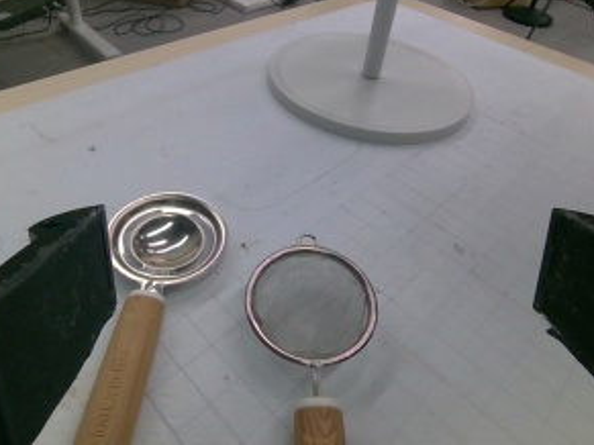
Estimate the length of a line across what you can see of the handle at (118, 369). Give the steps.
Actual size ≈ 2.1 cm
Opposite edges: (102, 364), (147, 379)
Size in the image = √((147 - 102)² + (379 - 364)²) = 47 px
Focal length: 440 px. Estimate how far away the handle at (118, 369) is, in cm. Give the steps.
Depth = focal length × actual size / size in the image = 440 × 2.1 / 47 = 19.7 cm
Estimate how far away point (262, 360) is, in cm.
23.1
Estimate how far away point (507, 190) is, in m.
0.352
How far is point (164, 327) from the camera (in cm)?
24.0
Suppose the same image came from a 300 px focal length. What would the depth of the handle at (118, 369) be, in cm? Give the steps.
Depth = focal length × actual size / size in the image = 300 × 2.1 / 47 = 13.4 cm
